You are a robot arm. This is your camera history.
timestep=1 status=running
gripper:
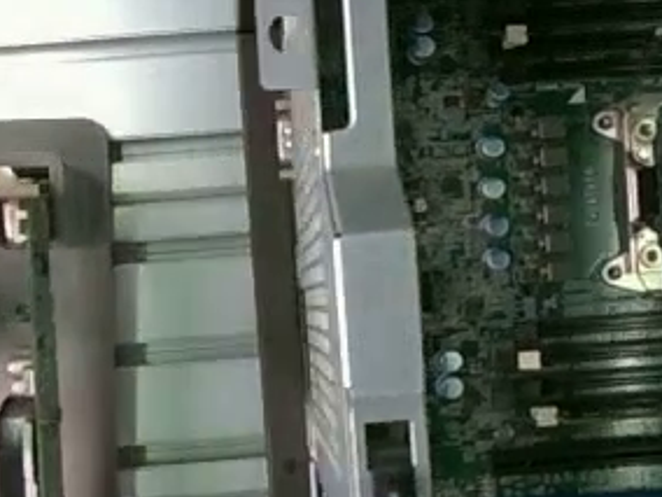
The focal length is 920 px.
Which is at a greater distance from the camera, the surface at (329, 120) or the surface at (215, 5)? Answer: surface at (215, 5)
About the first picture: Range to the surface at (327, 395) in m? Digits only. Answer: 0.233
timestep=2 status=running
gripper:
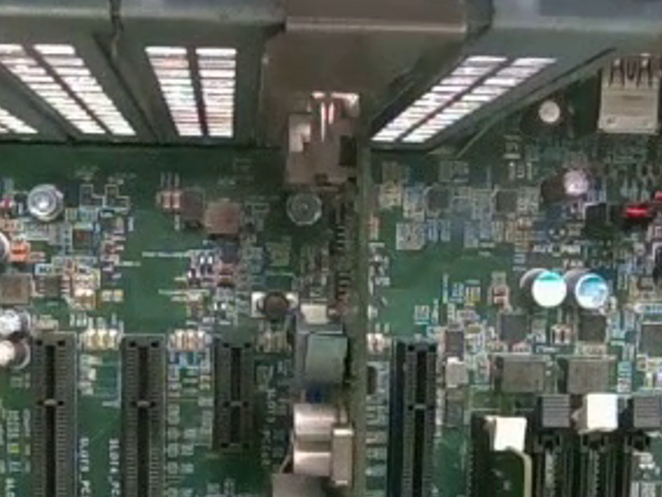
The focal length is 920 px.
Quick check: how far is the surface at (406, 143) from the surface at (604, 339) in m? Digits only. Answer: 0.066
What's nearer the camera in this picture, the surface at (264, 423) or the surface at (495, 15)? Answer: surface at (495, 15)
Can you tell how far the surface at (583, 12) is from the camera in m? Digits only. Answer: 0.106
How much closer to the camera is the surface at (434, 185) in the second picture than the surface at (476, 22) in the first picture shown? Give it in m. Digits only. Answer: 0.137
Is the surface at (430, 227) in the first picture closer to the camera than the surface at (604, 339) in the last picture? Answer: No
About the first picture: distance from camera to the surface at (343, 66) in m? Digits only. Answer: 0.213
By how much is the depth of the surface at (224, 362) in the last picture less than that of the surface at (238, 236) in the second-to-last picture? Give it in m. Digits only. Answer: 0.154
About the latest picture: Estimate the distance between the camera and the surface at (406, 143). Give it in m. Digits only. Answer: 0.204
